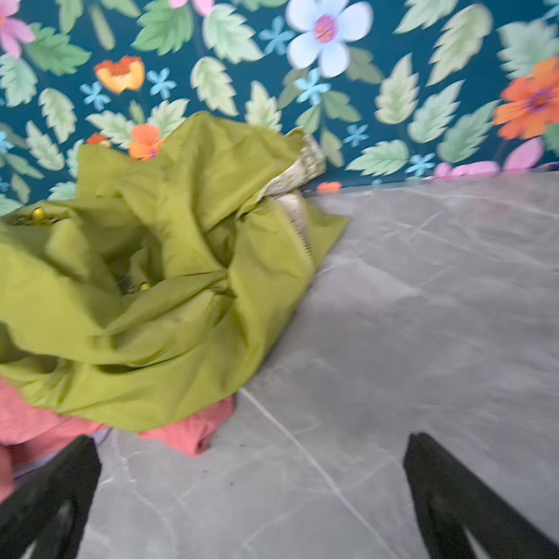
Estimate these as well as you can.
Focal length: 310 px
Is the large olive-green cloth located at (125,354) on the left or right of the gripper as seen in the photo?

Left

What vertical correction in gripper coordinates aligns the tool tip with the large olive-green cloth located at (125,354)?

Down 0.063 m

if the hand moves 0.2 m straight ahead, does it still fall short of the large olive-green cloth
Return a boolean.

False

